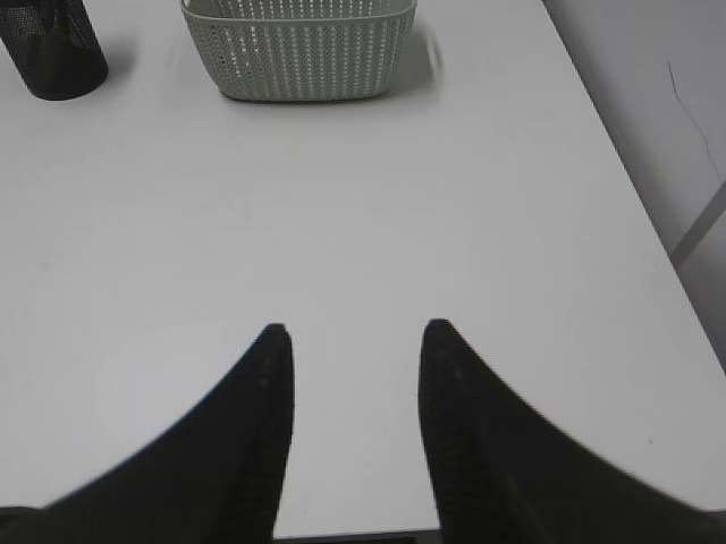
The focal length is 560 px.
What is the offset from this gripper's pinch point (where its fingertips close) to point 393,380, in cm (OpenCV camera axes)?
(1.9, 5.8, 23.6)

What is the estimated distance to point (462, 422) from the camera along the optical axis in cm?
8.7

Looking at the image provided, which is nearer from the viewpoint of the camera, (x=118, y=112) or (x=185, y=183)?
(x=185, y=183)

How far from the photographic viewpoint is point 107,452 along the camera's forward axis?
0.328 m

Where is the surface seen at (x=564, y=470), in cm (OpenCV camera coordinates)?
(2.4, 2.7, 6.9)

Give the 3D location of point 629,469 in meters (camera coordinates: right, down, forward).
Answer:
(0.153, 0.127, 0.326)

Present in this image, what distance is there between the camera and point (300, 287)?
15.80 inches

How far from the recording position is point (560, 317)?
1.275 ft

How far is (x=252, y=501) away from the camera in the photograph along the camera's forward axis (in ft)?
0.256

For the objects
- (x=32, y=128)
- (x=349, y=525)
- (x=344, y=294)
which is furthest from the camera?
(x=32, y=128)

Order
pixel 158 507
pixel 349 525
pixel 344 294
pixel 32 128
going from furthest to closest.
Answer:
pixel 32 128 > pixel 344 294 > pixel 349 525 > pixel 158 507

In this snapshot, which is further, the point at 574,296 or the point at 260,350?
the point at 574,296

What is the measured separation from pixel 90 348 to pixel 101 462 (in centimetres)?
7.9

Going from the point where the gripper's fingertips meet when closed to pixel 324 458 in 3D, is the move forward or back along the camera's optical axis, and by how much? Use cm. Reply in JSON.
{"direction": "forward", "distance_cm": 20.6}

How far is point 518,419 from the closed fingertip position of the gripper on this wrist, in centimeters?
4.6

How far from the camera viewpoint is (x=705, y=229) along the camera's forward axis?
1.381ft

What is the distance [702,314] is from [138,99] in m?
0.523

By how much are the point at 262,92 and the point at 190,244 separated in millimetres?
182

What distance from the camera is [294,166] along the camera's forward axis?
0.483m

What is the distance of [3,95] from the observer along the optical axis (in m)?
0.540

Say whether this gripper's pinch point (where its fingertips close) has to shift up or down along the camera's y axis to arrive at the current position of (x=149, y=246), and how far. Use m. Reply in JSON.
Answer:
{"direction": "up", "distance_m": 0.029}

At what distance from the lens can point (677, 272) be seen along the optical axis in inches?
17.51

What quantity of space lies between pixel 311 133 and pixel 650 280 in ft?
1.006

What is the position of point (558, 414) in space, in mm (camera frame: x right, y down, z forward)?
(119, 101, 345)

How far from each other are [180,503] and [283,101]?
1.688 ft

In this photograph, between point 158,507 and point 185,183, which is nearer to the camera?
point 158,507

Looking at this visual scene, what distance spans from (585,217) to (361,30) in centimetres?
24.4
